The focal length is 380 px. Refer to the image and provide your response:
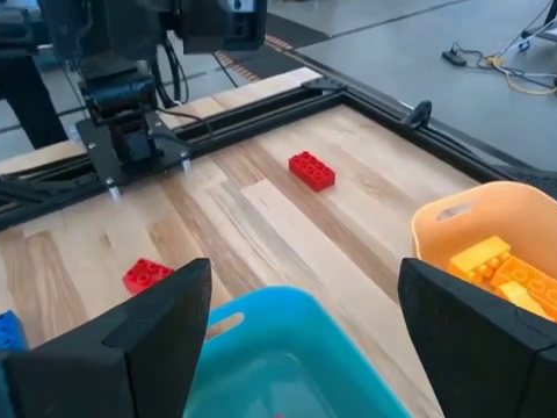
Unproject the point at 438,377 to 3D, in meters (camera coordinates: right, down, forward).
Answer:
(0.037, 0.039, 0.086)

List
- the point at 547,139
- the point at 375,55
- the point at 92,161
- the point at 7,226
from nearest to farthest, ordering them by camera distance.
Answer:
the point at 7,226 < the point at 92,161 < the point at 547,139 < the point at 375,55

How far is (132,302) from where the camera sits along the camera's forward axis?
0.08m

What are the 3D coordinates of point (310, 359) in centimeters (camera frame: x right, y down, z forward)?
(2.6, 12.5, 31.2)

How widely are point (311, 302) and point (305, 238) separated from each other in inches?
6.24

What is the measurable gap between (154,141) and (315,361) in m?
0.38

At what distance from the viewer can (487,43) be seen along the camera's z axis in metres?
3.04

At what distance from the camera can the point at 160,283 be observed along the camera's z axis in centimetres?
8.6

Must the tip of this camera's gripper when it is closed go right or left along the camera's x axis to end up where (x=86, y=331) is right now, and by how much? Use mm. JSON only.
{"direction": "left", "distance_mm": 41}

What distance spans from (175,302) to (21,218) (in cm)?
49.8

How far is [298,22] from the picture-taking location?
3.60 meters

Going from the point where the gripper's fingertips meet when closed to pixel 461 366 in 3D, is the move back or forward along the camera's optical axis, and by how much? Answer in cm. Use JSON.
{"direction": "back", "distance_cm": 3.2}

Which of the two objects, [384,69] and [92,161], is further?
[384,69]

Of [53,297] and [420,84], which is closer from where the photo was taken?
[53,297]

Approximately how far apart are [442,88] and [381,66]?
50.5cm

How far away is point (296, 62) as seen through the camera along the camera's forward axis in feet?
9.54

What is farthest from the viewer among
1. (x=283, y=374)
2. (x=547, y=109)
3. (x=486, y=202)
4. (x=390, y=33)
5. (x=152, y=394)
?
(x=390, y=33)

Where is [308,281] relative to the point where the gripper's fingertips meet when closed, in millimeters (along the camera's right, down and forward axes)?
(22, 57, 284)

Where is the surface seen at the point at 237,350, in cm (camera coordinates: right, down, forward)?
(-3.4, 11.6, 30.9)

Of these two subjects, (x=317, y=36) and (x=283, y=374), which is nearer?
(x=283, y=374)

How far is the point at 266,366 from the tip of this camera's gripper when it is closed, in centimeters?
24.1

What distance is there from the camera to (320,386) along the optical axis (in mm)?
304

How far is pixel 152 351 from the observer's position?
6.6cm

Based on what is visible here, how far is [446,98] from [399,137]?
2.12m

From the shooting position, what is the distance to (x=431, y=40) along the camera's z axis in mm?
3156

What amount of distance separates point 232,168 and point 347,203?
0.17 meters

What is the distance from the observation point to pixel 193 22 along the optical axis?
0.23 meters
